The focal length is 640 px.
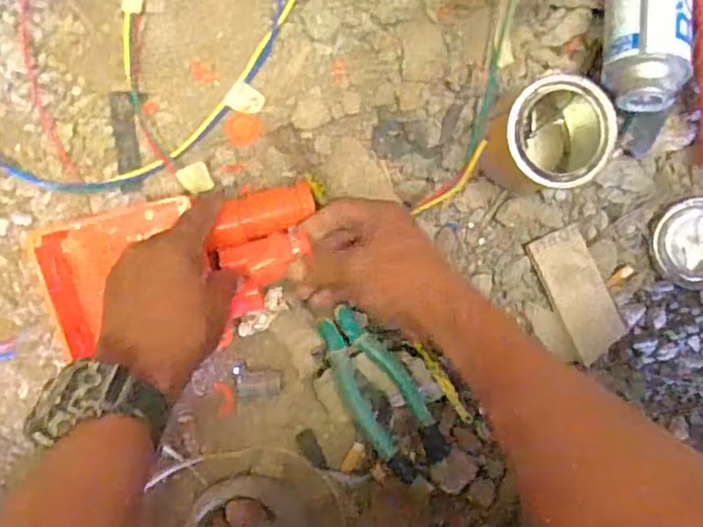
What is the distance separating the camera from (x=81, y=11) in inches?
21.96

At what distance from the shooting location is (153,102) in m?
0.560

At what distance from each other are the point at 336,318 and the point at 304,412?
0.101m

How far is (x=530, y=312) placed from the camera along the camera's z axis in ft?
1.869

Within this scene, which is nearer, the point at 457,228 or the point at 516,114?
the point at 516,114

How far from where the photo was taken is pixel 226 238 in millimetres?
512

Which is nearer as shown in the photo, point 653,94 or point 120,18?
point 653,94

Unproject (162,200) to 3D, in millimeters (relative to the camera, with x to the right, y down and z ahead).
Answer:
(-161, -54, 562)

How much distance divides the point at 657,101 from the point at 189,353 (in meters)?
0.399

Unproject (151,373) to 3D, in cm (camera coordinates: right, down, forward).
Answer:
(-12.3, 6.8, 40.4)

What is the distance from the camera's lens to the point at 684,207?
552 mm

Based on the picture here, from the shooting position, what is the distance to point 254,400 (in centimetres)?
57.5

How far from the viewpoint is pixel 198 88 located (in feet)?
1.845

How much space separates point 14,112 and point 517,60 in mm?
434

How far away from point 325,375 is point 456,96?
27.5 centimetres

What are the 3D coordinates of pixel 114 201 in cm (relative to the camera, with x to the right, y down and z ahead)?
(-20.0, -5.2, 55.8)

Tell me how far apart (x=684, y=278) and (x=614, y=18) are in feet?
0.771

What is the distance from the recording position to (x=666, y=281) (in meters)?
0.562

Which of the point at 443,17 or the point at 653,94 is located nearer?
the point at 653,94

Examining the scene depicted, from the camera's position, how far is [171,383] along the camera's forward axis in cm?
40.6

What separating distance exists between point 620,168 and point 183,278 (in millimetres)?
394
